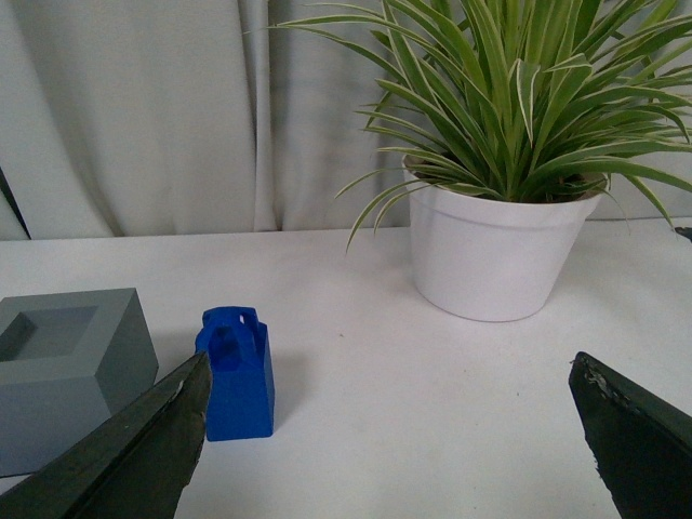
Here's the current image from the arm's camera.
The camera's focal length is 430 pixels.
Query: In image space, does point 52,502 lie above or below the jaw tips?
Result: below
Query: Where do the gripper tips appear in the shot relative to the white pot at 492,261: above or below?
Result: below
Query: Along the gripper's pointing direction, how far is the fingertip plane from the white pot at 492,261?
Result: approx. 25.0 cm
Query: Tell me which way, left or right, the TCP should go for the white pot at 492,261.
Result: right
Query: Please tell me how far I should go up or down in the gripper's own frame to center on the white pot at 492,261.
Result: 11.5 cm down
